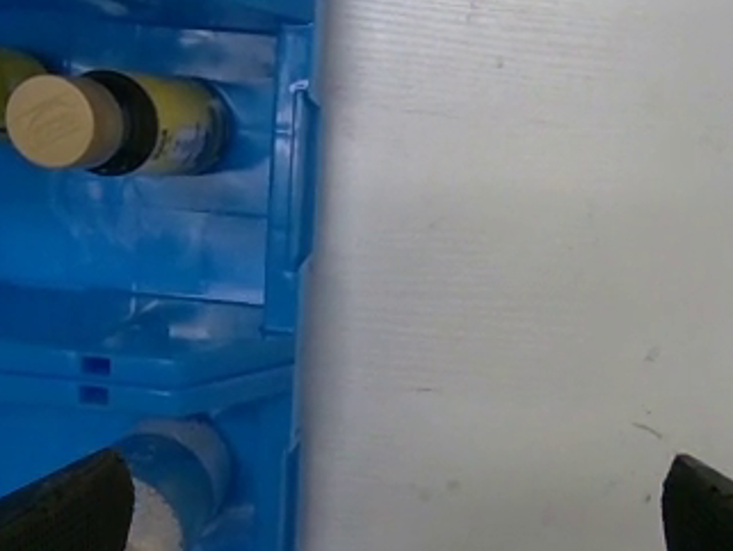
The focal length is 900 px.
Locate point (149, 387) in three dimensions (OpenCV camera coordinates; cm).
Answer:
(-8.1, 4.2, 33.8)

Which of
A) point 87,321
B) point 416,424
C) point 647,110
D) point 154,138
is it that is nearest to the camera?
point 154,138

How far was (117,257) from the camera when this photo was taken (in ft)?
1.458

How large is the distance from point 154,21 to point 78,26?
4.0cm

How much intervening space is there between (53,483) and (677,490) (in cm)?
9.3

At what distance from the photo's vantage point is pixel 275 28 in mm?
396

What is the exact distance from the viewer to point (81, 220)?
44.4 centimetres

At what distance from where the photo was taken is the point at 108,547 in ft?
0.457

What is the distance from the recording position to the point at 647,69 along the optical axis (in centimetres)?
41.1

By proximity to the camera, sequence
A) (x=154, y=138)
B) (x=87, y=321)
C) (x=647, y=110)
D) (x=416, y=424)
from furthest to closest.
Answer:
(x=416, y=424) > (x=647, y=110) > (x=87, y=321) > (x=154, y=138)

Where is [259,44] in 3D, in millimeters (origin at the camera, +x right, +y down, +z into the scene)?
(-48, -103, 423)

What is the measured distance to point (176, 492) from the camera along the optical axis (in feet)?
1.251

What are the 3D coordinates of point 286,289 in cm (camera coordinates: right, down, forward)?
(-3.4, 0.7, 38.9)

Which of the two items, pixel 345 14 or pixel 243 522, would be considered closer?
pixel 345 14

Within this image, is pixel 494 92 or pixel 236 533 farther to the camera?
pixel 236 533

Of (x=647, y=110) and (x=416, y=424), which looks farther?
(x=416, y=424)

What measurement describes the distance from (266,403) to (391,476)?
0.306 feet

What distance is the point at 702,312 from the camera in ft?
1.388

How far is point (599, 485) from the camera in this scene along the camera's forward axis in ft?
1.442

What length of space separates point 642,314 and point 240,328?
19.1 centimetres

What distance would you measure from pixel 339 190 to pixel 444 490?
158 millimetres

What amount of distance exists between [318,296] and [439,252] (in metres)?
0.062

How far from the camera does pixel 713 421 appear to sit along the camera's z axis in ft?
1.408
